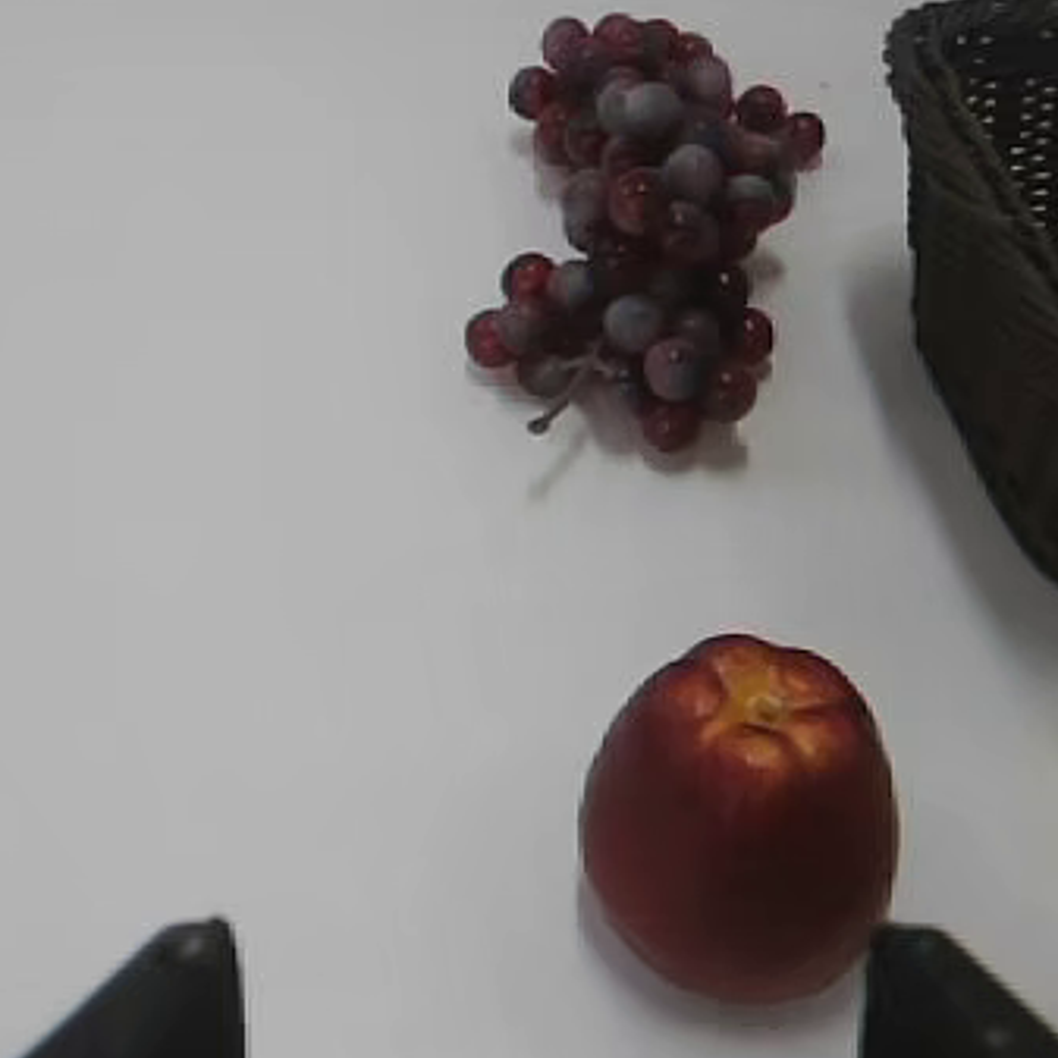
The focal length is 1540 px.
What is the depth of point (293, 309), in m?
0.496
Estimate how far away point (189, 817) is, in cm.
37.8
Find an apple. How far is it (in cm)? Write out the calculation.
Pixel: (739, 805)
Endpoints: (739, 635), (739, 1003)
Apparent span = 1003 − 635 = 368 px
Real span ≈ 8.1 cm
Distance = focal length × real span ÷ apparent span = 1540 × 8.1 ÷ 368 = 33.9 cm
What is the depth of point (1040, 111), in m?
0.483
